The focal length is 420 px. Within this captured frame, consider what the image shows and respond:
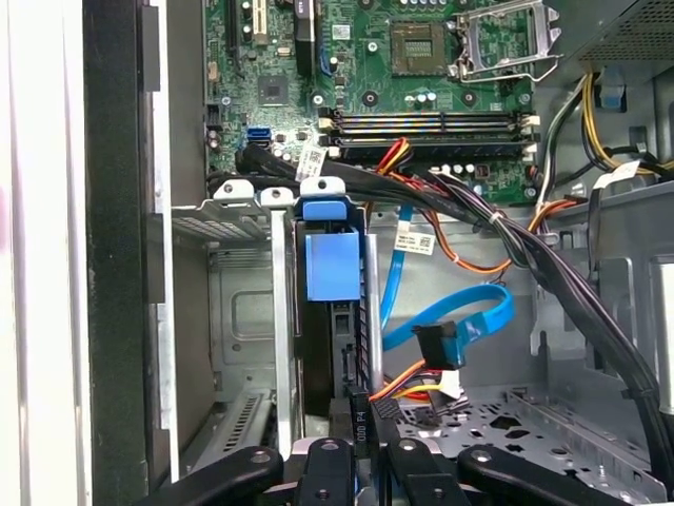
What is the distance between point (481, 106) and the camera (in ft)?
1.029

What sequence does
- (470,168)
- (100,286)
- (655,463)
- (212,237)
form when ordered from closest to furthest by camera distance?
(100,286) → (655,463) → (212,237) → (470,168)

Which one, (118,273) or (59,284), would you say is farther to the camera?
(59,284)

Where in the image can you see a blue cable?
[479, 314]

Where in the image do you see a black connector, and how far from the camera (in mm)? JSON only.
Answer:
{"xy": [360, 421], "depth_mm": 157}

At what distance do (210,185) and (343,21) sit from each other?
0.529ft

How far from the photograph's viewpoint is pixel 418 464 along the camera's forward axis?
0.102m

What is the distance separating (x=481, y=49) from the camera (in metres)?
0.314

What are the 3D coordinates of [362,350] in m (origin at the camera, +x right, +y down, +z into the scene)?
(0.012, 0.038, 0.172)

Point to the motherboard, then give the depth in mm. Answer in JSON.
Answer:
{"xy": [421, 63], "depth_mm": 311}

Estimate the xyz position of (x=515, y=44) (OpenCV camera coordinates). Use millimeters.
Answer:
(138, -162, 315)

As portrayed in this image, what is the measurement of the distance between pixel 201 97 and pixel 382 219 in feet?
0.513

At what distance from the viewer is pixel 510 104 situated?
314 mm

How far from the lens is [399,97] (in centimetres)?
31.0

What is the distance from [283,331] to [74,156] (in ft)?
0.838

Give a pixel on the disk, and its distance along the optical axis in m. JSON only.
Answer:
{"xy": [332, 265], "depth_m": 0.163}

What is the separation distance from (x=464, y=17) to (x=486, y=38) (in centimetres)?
2.2

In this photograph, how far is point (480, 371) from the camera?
1.060ft

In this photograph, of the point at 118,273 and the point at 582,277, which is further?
the point at 582,277

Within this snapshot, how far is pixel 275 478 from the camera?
10.3 centimetres

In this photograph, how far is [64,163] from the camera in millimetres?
313
